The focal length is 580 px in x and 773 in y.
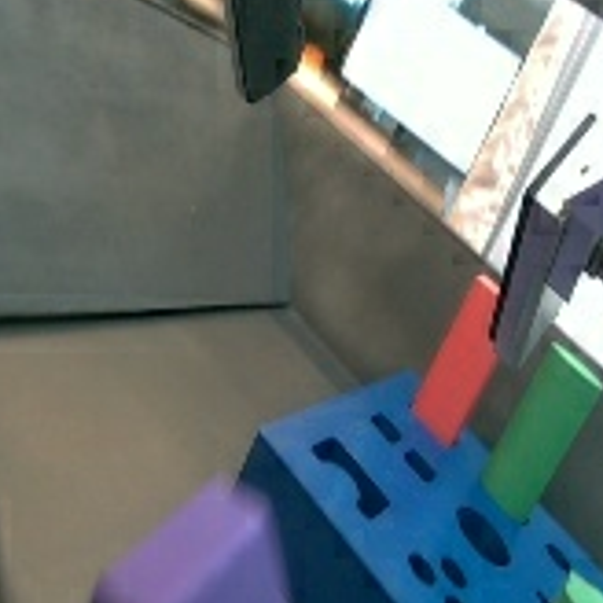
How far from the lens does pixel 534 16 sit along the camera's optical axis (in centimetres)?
251.9

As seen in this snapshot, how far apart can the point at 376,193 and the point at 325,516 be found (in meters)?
0.34

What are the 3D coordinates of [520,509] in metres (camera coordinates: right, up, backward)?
(0.168, -0.120, -0.427)

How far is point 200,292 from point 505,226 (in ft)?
1.04

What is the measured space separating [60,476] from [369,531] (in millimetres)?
169

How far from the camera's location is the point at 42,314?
1.290ft

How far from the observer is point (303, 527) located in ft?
1.07

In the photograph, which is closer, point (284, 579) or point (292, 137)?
point (284, 579)

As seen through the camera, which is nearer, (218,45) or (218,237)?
(218,237)

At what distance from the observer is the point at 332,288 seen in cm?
60.8

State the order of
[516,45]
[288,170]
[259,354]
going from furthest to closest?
1. [516,45]
2. [288,170]
3. [259,354]

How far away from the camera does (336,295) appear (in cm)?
60.5

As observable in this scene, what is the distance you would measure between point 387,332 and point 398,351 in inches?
0.72

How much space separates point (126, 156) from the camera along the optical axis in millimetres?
469

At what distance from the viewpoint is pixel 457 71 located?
7.460 feet

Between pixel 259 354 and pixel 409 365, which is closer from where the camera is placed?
pixel 259 354

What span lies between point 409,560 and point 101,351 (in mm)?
233

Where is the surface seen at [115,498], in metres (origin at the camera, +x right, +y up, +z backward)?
(-0.101, -0.081, -0.325)

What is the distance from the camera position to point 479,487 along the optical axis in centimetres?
43.9

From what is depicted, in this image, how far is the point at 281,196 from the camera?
0.64m

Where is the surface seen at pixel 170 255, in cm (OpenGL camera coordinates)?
(-10.8, 2.9, -49.3)

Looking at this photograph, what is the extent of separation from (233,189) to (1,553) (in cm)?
41.0

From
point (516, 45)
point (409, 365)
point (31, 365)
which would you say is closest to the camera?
point (31, 365)
